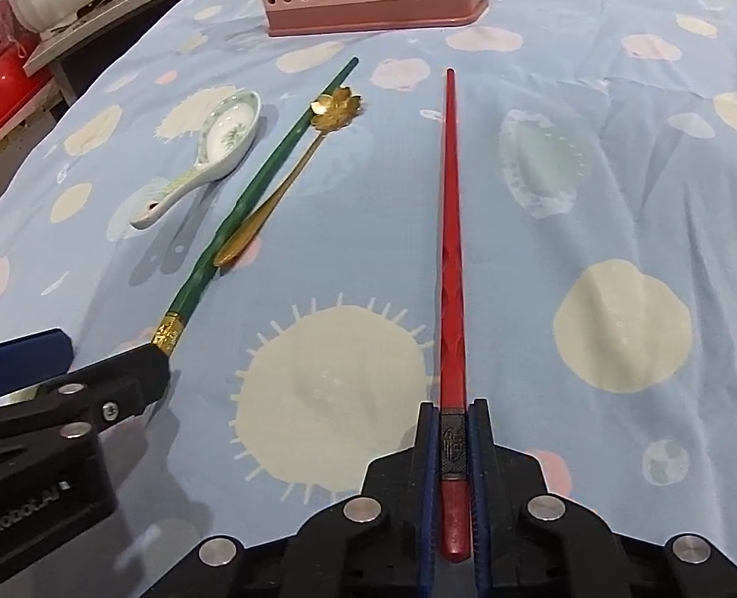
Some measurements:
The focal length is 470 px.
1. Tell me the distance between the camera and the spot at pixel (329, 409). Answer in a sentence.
From the lens, the spot at pixel (329, 409) is about 5.4 inches away.
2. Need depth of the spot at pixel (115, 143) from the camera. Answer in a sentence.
As far as I can tell, the spot at pixel (115, 143) is 11.4 inches from the camera.
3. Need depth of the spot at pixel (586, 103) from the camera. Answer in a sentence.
From the viewpoint of this photo, the spot at pixel (586, 103) is 7.9 inches away.
